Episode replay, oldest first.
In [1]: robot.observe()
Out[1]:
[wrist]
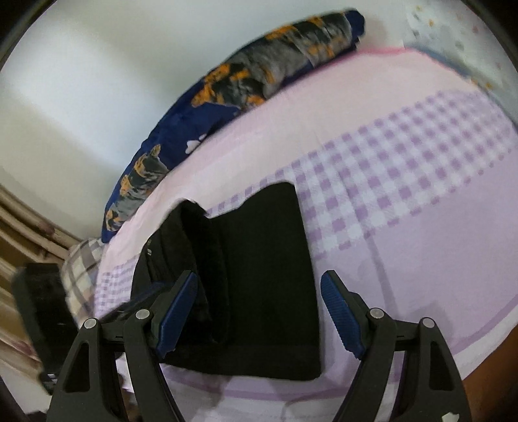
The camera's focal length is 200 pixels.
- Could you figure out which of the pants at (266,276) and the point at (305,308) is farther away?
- The farther one is the pants at (266,276).
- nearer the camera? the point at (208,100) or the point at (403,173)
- Looks like the point at (403,173).
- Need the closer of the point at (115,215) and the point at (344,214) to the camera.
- Closer: the point at (344,214)
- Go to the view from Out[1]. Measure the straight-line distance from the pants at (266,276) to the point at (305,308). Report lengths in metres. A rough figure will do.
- Approximately 0.05 m.
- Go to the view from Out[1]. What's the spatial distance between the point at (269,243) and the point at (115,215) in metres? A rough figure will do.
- Roughly 0.63 m in a straight line.
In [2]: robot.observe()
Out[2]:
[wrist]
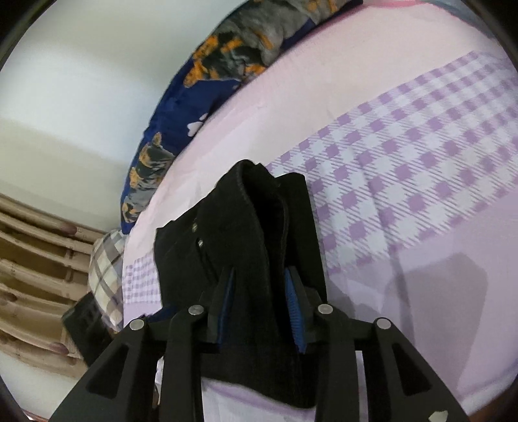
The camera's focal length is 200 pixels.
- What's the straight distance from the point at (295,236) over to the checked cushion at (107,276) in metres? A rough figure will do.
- About 0.92 m.
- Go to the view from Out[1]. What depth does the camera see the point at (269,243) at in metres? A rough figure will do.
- It's 0.20 m away.
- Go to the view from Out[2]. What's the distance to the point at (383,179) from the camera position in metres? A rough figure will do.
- That's 0.13 m.
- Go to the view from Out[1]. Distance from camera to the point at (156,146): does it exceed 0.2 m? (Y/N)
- Y
